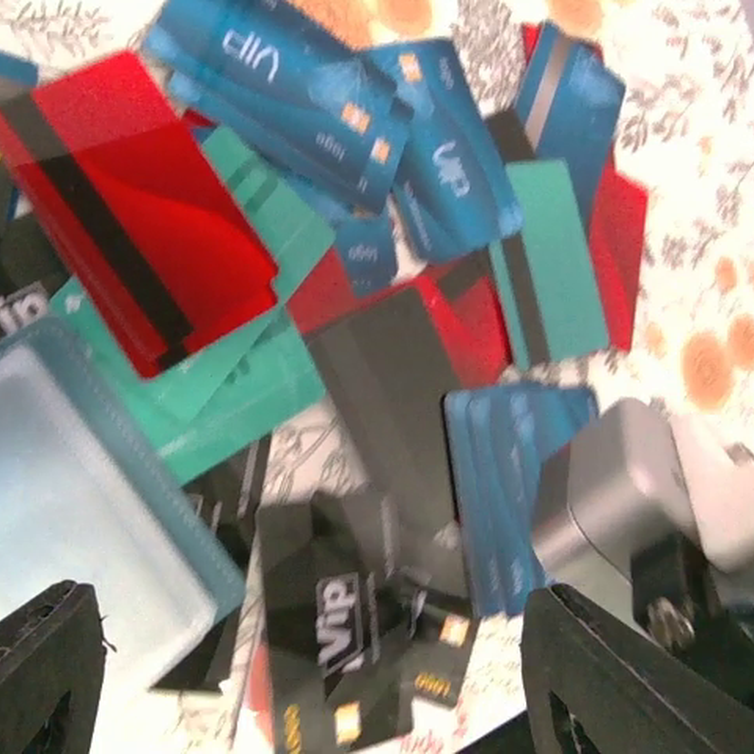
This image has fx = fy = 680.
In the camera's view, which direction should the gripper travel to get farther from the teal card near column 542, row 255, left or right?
Left.
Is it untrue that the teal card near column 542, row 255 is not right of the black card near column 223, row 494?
Yes.
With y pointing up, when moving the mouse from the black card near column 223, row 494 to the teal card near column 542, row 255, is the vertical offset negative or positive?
Positive.
